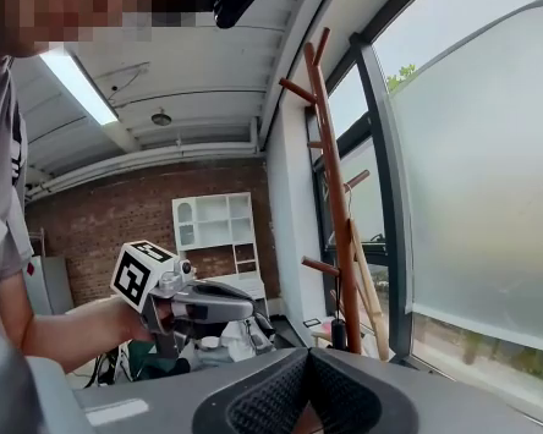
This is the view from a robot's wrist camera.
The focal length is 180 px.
The pole at (339, 231) lies at roughly 0.4 m from the camera.
Between the umbrella at (339, 330) and point (214, 204), the one more in the foreground is the umbrella at (339, 330).
From the camera's viewpoint, the farther of point (383, 236) and point (314, 180) is point (314, 180).
Point (219, 149) lies at roughly 2.7 m from the camera.
From the viewpoint of this photo, point (196, 327) is 0.2 m away.
Depth comparison of point (305, 284) and point (354, 148): the farther is point (305, 284).
